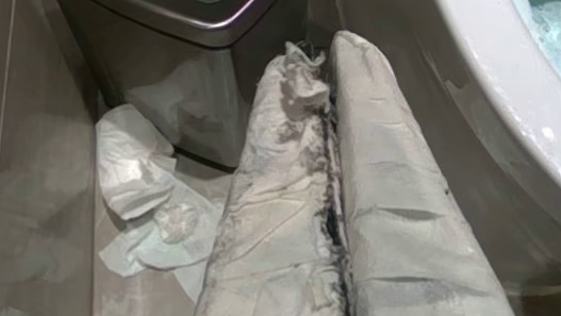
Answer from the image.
Need depth of the spot at (104,167) from the camera. -> It's 0.871 meters away.
Say the depth of the spot at (35,146). -> The depth is 0.664 meters.
Which is the more faraway one, the spot at (33,139) or the spot at (515,35)? -> Probably the spot at (33,139).
